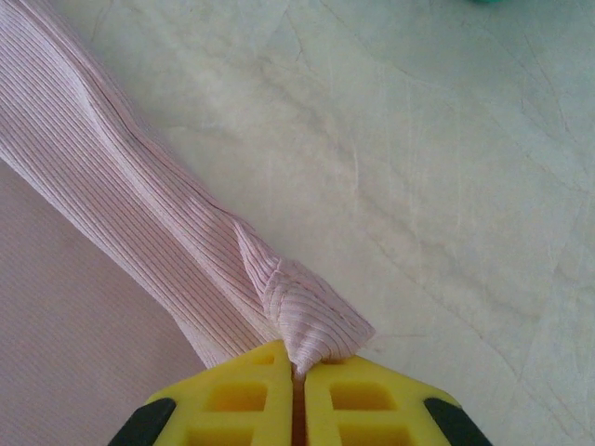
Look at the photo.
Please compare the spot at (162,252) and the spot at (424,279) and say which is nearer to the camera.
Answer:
spot at (162,252)
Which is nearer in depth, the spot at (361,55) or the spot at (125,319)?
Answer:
spot at (125,319)
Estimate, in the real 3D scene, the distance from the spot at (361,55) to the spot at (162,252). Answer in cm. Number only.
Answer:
11.1
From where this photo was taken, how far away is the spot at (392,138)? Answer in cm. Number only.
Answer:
14.8
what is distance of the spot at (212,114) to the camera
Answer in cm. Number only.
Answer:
14.0
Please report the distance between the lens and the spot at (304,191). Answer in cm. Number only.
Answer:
14.1
